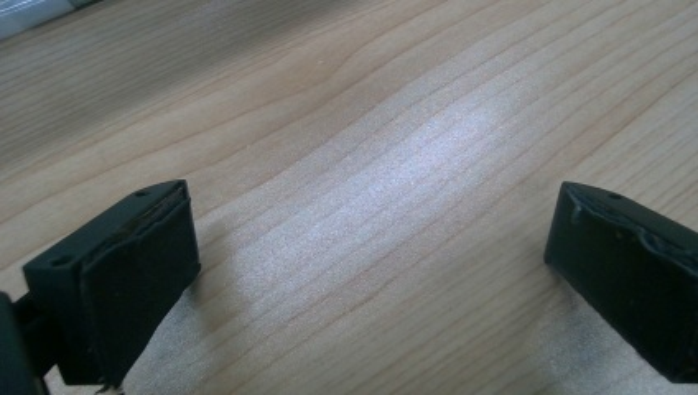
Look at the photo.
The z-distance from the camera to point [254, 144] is 11 centimetres.
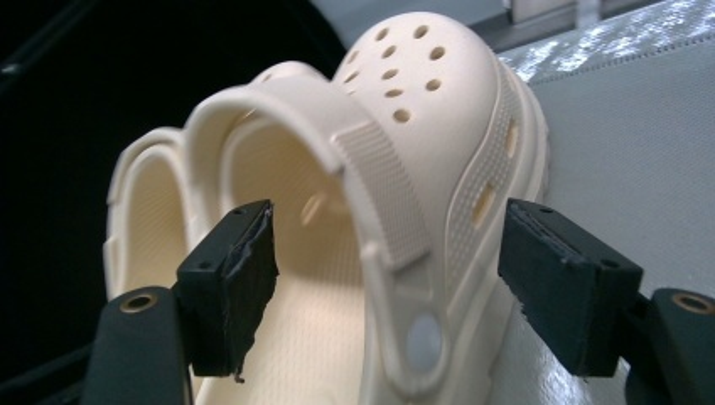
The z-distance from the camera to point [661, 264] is 16 centimetres.
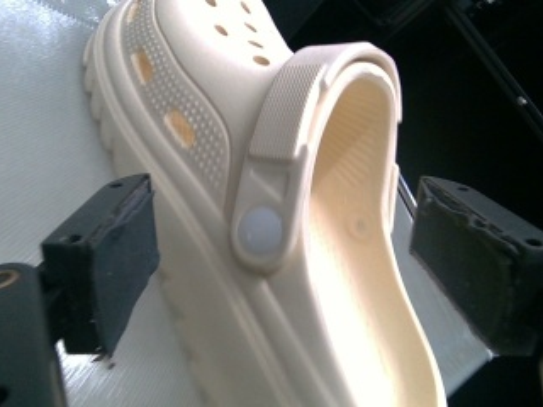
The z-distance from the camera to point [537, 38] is 103 centimetres.
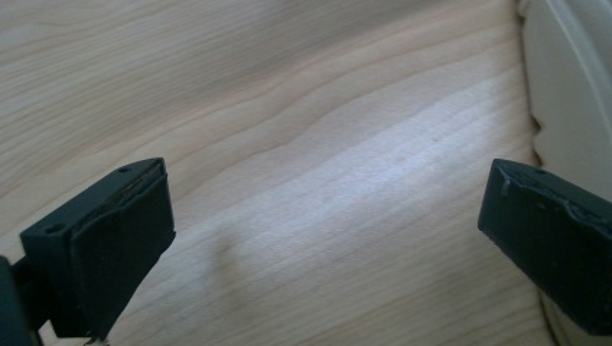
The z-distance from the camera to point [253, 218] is 12 centimetres.
